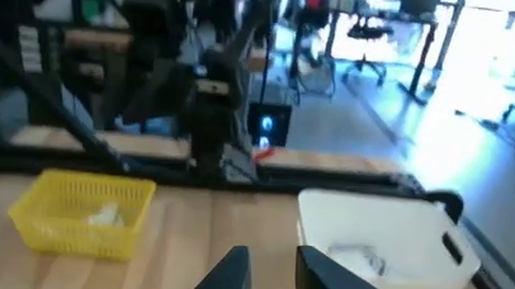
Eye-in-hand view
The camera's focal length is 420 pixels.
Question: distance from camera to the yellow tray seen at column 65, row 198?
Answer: 571 millimeters from the camera.

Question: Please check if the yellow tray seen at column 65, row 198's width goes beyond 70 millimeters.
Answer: yes

